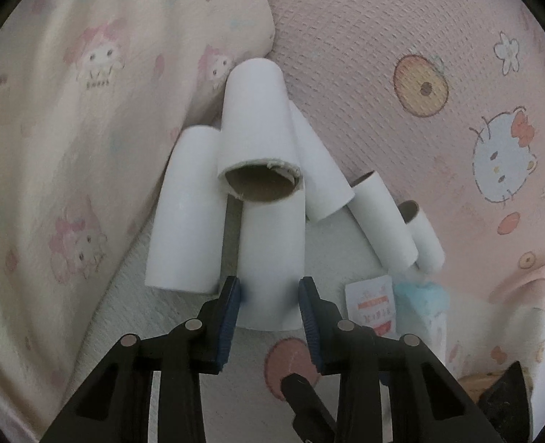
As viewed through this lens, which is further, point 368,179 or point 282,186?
point 368,179

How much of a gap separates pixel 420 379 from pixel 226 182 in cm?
11.4

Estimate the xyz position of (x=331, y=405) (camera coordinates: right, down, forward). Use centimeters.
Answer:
(5.2, 16.2, 14.2)

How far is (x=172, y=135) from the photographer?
0.117 meters

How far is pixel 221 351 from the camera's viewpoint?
0.067m

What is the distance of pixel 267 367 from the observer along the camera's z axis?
133 millimetres

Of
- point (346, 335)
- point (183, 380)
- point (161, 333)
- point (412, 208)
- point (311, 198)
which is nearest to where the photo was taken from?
point (183, 380)

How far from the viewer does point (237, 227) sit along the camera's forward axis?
15.4cm

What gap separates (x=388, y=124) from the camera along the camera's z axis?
194 mm

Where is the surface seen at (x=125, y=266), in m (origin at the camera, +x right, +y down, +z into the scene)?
(-0.087, 0.026, 0.109)

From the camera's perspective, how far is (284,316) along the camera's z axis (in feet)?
0.359

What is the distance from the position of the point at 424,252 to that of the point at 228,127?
10.50 inches

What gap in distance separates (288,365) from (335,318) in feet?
0.296

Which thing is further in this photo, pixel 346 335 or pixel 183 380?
pixel 346 335

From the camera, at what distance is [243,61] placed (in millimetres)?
139

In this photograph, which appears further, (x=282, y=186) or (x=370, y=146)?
(x=370, y=146)

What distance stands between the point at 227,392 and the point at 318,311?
0.313 ft

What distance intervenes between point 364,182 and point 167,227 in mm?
165

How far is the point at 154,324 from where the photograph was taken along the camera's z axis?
0.354 ft

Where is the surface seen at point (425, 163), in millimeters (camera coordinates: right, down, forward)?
(184, -72, 216)

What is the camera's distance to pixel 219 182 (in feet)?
0.370

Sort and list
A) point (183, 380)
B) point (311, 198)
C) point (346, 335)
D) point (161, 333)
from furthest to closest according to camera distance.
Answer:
1. point (311, 198)
2. point (161, 333)
3. point (346, 335)
4. point (183, 380)

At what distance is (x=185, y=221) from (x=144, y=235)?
0.132ft
